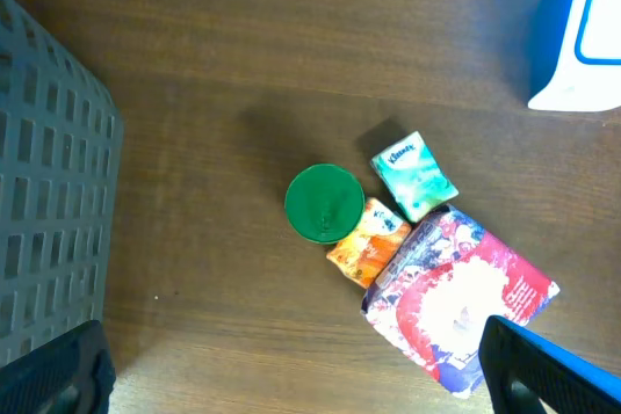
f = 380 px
Q1. Figure out whether the grey basket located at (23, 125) lies left or right of the hand.
A1. left

Q2. Lateral shift needed to align the end effector with the green lid? Answer in centimeters.
A2. right: 2.3 cm

Q3. How far ahead of the fingertips, in the direction they point, is the teal packet? Answer in centimeters.
A3. ~27.1 cm

Q4. Relative to my gripper, is the teal packet on the left or the right?
A4. right

Q5. Teleop check: in the wrist view, should I jog up or down to line up with the grey basket, and how far? Answer in centimeters.
A5. up: 1.3 cm

Q6. How far forward must the end effector still travel before its fingertips draw even with the grey basket? Answer in centimeters.
A6. ~16.7 cm

